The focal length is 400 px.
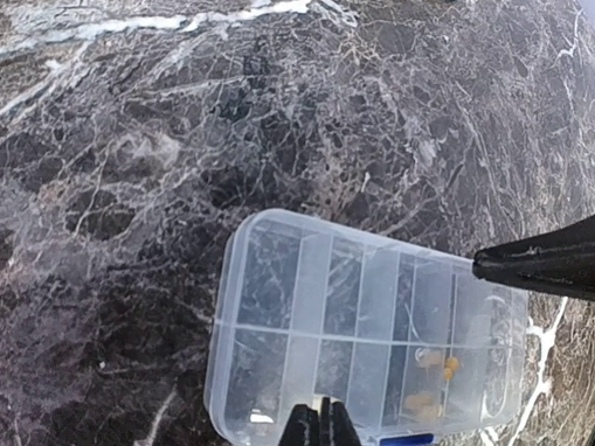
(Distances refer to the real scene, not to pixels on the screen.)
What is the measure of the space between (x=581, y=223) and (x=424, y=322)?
0.232 ft

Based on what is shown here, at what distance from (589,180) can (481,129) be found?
14.5 cm

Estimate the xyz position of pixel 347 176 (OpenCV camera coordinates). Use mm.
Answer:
(18, -17, 145)

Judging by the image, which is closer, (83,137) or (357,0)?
(83,137)

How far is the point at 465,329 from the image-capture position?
158 millimetres

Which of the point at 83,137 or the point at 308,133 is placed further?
the point at 308,133

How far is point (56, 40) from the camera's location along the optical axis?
4.09 inches

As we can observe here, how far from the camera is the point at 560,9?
1.017 feet

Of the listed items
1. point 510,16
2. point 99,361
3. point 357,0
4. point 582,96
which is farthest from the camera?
point 582,96

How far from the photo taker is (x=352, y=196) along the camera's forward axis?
144mm

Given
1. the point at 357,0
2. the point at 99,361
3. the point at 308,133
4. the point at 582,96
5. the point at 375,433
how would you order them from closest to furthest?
the point at 99,361 → the point at 375,433 → the point at 308,133 → the point at 357,0 → the point at 582,96

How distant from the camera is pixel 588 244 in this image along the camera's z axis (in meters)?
0.098

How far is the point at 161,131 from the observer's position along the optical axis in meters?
0.117

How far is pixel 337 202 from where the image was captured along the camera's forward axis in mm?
141

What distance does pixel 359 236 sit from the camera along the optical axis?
13.7cm

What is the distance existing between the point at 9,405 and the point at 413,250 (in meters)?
0.145

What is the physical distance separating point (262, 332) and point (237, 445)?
3.6cm

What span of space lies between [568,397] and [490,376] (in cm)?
10.2

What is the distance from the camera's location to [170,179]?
0.116 m

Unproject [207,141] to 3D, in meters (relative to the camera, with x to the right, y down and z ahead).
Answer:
(-0.029, -0.025, 0.123)

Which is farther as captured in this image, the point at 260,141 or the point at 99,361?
the point at 260,141

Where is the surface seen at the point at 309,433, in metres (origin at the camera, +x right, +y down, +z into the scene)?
(0.002, 0.045, 0.078)

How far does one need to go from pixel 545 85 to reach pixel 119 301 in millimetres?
295
